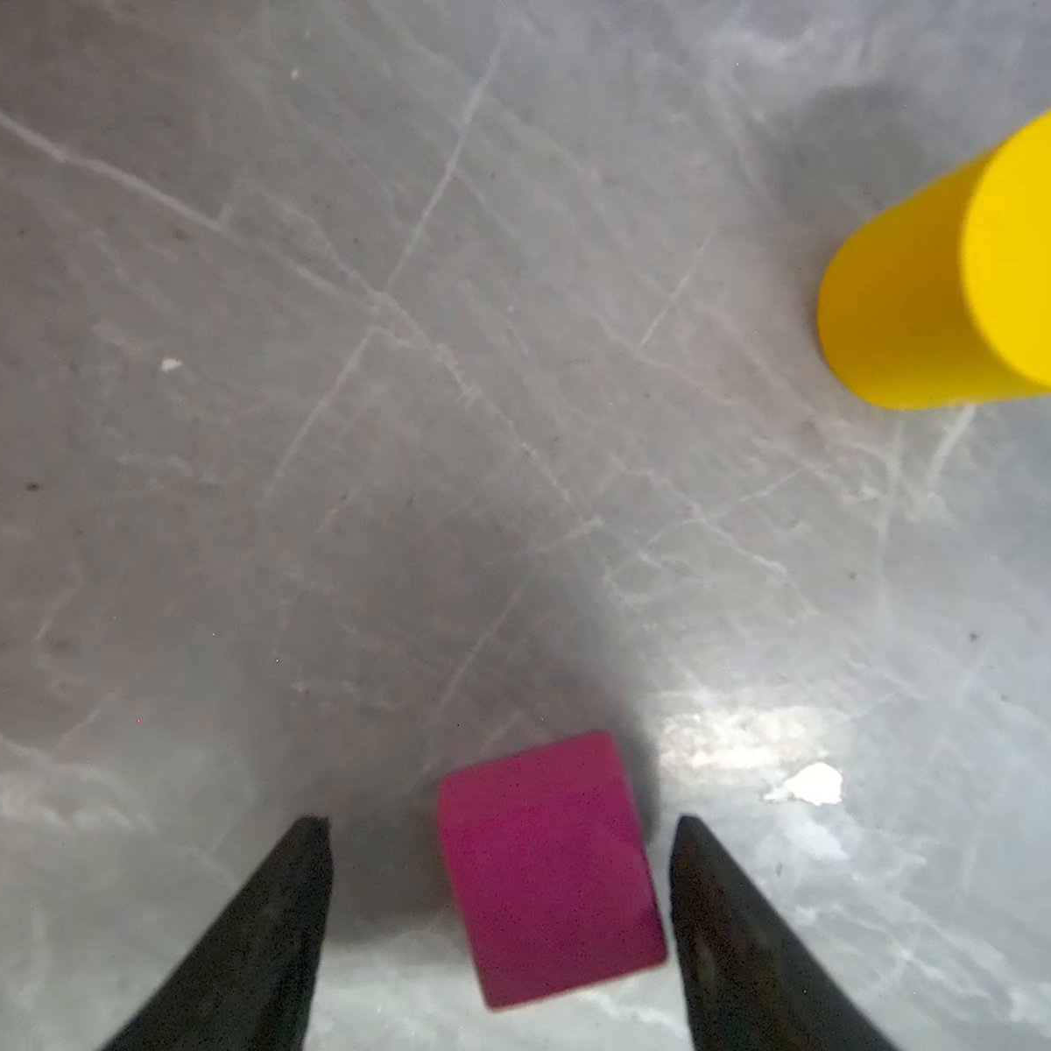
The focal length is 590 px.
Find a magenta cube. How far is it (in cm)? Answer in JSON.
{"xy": [541, 837], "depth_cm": 8.8}
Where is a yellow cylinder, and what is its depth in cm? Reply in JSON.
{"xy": [1026, 282], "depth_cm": 6.7}
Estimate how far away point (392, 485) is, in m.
0.098
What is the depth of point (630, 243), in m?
0.095
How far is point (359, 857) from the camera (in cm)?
10.4
